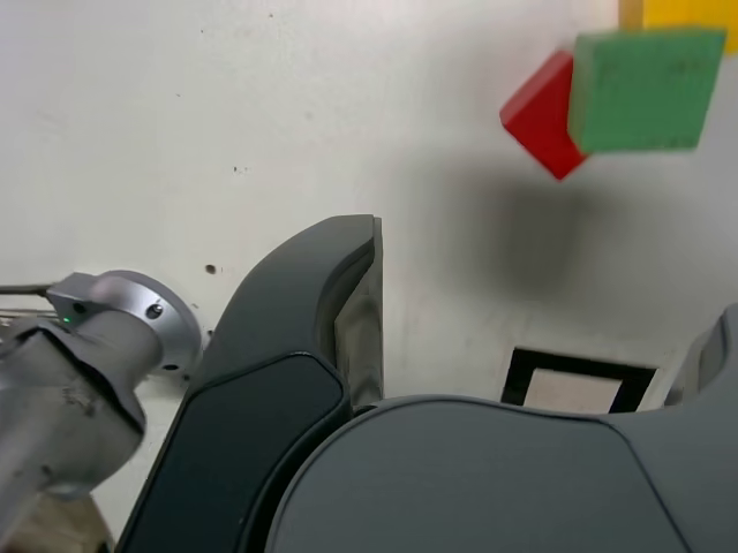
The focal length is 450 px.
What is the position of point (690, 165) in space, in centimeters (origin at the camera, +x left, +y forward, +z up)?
(-17.5, 24.0, 6.0)

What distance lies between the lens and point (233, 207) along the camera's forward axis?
31.4 centimetres

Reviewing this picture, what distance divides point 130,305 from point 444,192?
0.851ft

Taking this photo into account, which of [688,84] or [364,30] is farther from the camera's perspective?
[364,30]

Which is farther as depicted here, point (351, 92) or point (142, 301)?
point (142, 301)

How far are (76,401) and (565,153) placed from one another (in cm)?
33.2

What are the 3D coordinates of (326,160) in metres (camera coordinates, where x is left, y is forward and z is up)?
(0.024, 0.282, 0.073)

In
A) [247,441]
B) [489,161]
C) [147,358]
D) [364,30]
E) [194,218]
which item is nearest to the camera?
[247,441]

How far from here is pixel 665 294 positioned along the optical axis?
28.3 cm

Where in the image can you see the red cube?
[539, 112]

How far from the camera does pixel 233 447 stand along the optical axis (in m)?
0.064

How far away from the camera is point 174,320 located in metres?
0.369

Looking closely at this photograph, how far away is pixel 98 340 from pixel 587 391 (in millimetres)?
366

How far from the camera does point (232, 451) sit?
6.4cm

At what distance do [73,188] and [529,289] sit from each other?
0.339 m

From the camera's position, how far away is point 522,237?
11.12 inches

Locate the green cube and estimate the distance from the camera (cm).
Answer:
(646,91), 17.0 cm

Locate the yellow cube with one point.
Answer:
(683, 13)

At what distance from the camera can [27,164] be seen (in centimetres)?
33.0

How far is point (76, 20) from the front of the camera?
0.267 metres
